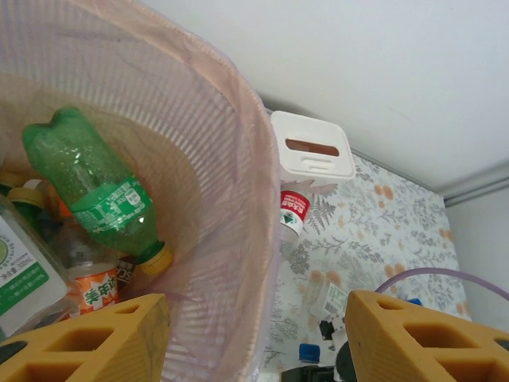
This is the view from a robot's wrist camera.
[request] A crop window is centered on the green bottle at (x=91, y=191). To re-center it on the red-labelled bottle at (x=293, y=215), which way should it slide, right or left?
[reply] right
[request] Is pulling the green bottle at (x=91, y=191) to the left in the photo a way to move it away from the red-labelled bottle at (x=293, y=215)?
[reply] yes
